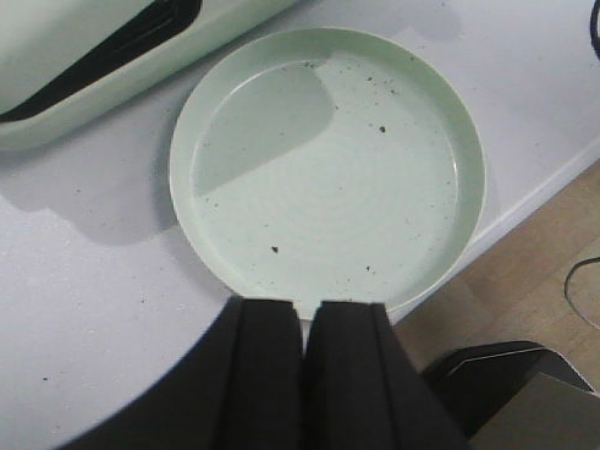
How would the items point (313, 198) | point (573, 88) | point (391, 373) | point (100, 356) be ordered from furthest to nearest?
point (573, 88)
point (313, 198)
point (100, 356)
point (391, 373)

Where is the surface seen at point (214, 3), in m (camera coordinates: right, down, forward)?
(-0.047, -0.123, 0.331)

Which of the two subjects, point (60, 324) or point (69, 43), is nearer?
point (69, 43)

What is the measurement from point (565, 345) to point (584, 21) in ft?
2.882

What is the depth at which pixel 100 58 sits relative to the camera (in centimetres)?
31.7

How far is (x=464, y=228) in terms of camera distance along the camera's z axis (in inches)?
13.58

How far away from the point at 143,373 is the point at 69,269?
7.3 centimetres

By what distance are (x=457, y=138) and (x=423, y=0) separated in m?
0.110

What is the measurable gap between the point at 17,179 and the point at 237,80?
0.469 feet

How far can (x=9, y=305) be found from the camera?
1.102 feet

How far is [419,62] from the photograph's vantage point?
1.218 feet

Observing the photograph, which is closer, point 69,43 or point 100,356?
point 69,43

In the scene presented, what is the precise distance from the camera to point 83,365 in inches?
12.91

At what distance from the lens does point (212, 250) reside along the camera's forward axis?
34.1 centimetres

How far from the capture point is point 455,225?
35.1 cm

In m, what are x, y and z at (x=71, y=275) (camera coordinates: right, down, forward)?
(-0.129, 0.028, 0.342)

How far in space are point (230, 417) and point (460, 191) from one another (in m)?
0.302

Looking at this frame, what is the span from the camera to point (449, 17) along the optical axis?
40.6 cm

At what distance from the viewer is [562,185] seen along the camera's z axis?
374 mm

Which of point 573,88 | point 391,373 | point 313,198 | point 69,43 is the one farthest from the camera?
point 573,88

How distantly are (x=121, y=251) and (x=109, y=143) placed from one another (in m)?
0.069

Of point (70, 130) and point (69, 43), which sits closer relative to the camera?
point (69, 43)

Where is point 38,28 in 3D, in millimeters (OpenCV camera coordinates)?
(-116, -87, 266)
